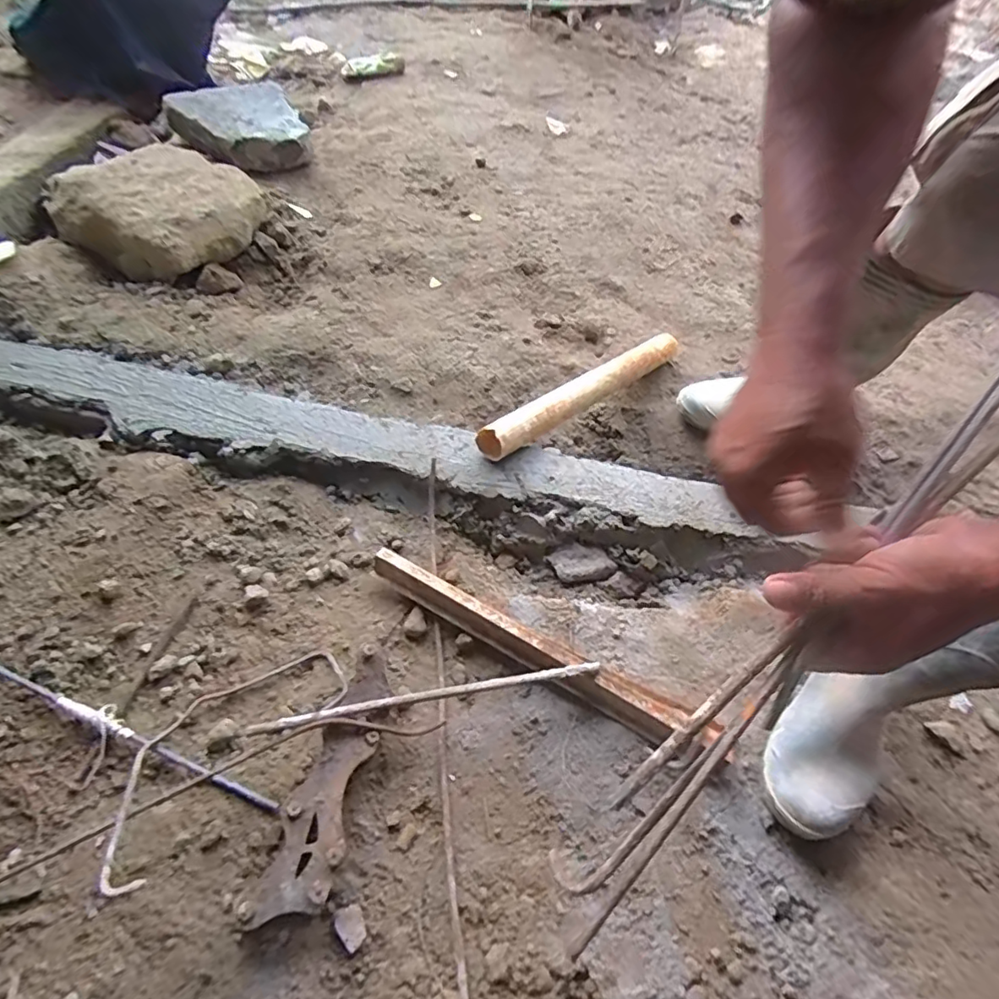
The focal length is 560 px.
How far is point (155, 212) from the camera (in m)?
0.987
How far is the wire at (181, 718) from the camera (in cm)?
55.5
